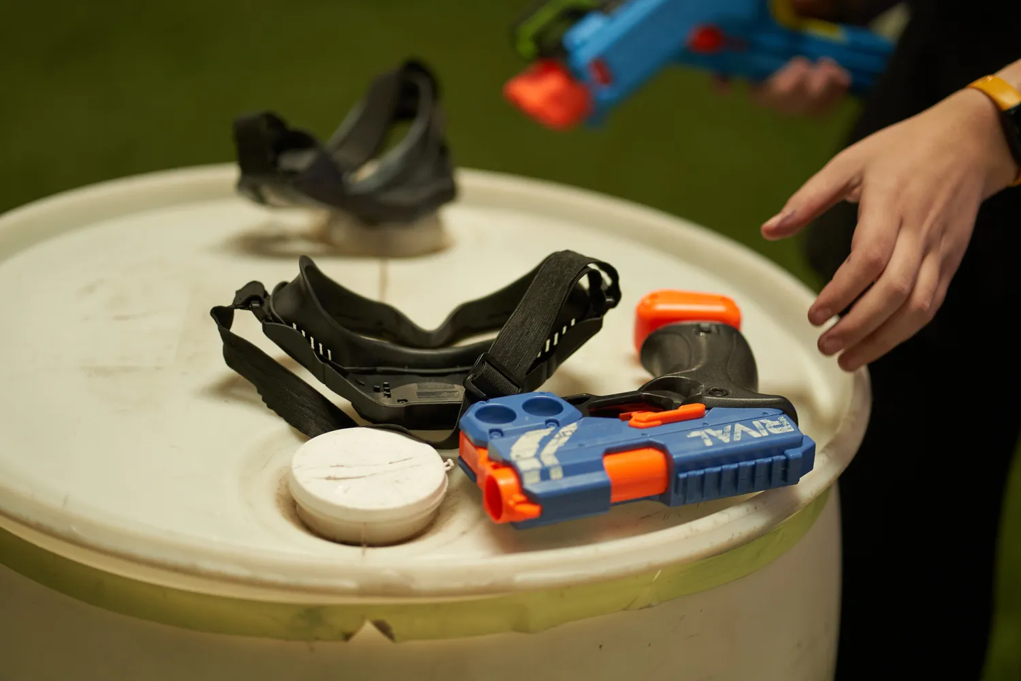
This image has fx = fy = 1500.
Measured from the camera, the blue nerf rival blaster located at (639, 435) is 74.0cm away.
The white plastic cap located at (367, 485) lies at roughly 74.0cm from the camera.
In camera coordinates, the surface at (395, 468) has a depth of 75.3cm.
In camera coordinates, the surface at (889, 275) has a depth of 81.8cm.
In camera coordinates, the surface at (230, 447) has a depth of 79.4cm.
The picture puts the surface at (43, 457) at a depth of 76.7cm.
